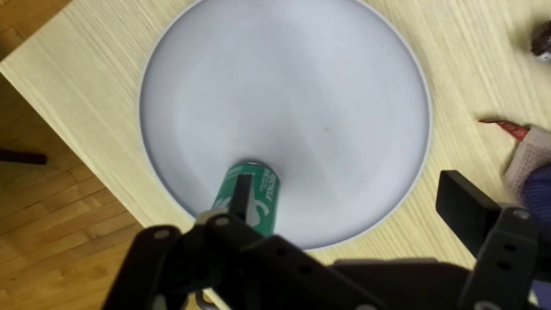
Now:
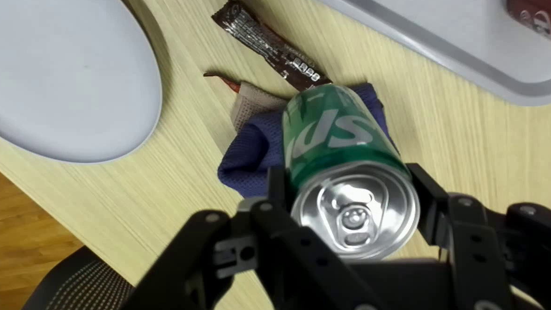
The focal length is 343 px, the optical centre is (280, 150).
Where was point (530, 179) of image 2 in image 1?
out of view
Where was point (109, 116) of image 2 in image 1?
[340, 189]
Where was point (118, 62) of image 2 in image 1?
[368, 122]
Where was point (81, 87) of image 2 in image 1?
[313, 157]
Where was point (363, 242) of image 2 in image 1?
out of view
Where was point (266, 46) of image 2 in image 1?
out of view
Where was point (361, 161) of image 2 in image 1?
out of view
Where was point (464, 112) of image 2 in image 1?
out of view
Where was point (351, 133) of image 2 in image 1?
out of view
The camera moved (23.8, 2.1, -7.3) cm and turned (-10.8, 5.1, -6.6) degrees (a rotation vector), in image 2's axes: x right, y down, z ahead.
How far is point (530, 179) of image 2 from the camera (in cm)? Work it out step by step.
Match in image 1: out of view, so can't triangulate
Depth by eye ~ 43.2 cm
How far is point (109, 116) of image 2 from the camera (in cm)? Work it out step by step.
Match in image 1: (340, 189)
Lens distortion: small
With the camera's turn undone = (340, 189) rotated by (10.8, -5.1, 6.6) degrees = (308, 129)
Parallax in x = 308 - 109 = 199 px
Pixels from centre = 308 - 280 = 28 px
Depth = (focal length * move right - pixels from centre * move ahead) / parallax = (343 * 23.8 - 28 * (-7.3)) / 199 = (8163.4 - (-204.4)) / 199 = 8367.8 / 199 = 42.0 cm
